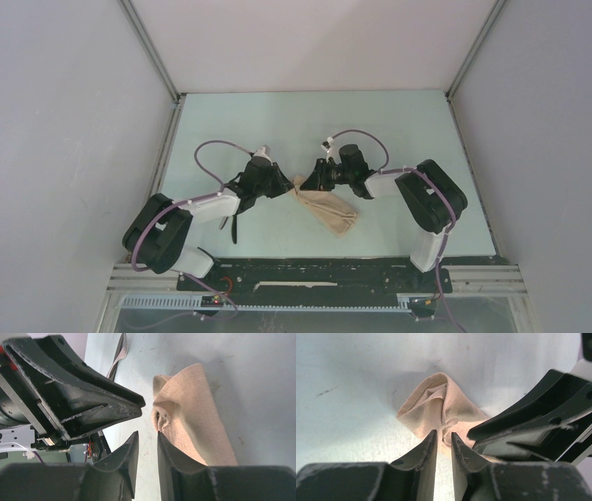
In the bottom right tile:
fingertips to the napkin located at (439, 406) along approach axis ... 3 cm.
